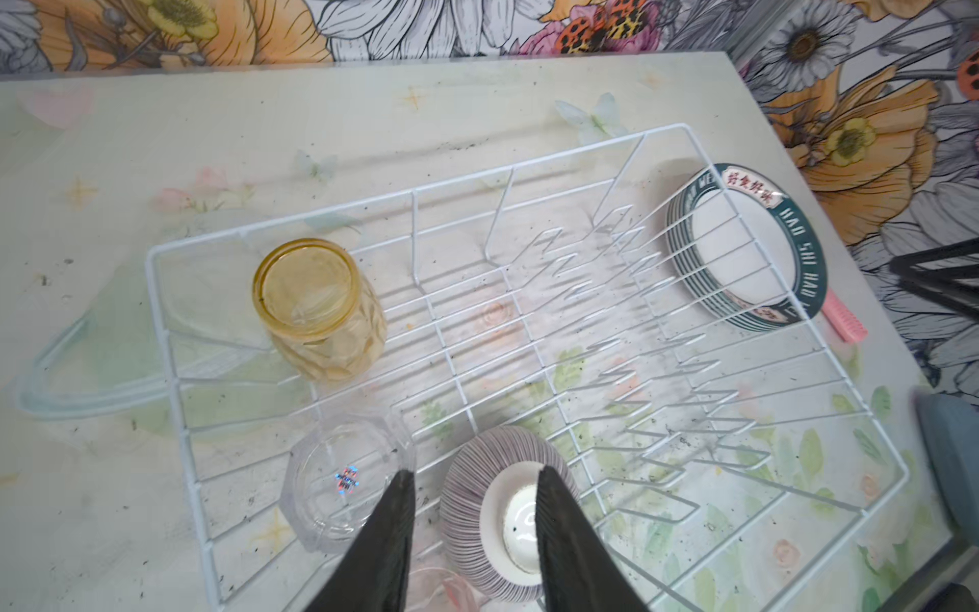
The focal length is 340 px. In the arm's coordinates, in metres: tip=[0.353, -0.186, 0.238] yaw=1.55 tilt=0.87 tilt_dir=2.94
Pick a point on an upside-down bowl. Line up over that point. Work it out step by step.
Upside-down bowl: pixel (459, 509)
Where the gripper would land: (419, 460)
Offset right in the picture ≈ 0.027 m
Offset up in the picture ≈ -0.027 m
Picture right, in the arm's axes = (cos(yaw), sin(yaw)) = (cos(1.55), sin(1.55)) = (0.021, 1.000)
Picture up, in the arm's axes = (-sin(yaw), cos(yaw)) = (-1.000, 0.021)
Move = offset right × picture right + offset up × picture up = 0.027 × (0.021, 1.000) + (-0.027) × (-1.000, 0.021) = (0.028, 0.026) m
New position = tip + move = (0.353, -0.186) + (0.028, 0.026) = (0.381, -0.160) m
Length of the move = √(0.028² + 0.026²) = 0.038 m
Lined up to begin with (within 0.02 m)? 0.038 ≥ 0.02, so no
